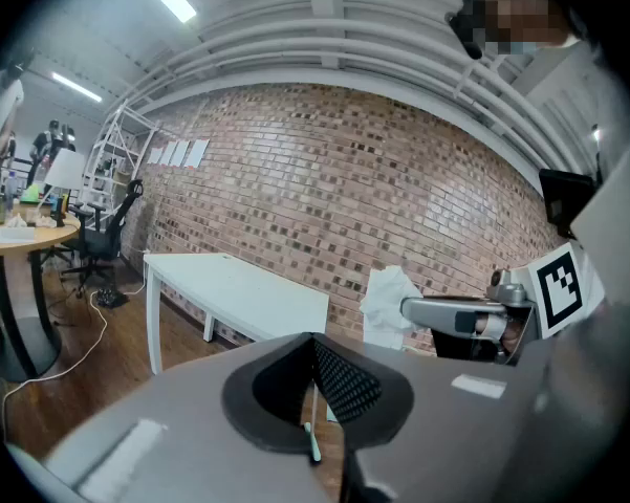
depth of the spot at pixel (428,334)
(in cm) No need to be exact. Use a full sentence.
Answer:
The distance from the camera to the spot at pixel (428,334) is 87 centimetres.
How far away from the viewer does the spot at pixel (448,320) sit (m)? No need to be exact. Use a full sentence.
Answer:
In this image, the depth of the spot at pixel (448,320) is roughly 0.11 metres.
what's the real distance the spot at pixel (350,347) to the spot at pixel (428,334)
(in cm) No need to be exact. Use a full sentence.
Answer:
The real-world distance between the spot at pixel (350,347) and the spot at pixel (428,334) is approximately 120 centimetres.
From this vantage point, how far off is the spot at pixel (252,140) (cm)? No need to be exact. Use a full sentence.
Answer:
The spot at pixel (252,140) lies at roughly 106 centimetres from the camera.
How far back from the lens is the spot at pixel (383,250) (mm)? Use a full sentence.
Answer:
Along the camera's viewing axis, the spot at pixel (383,250) is 938 millimetres out.
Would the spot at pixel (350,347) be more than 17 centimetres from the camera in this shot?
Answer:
no
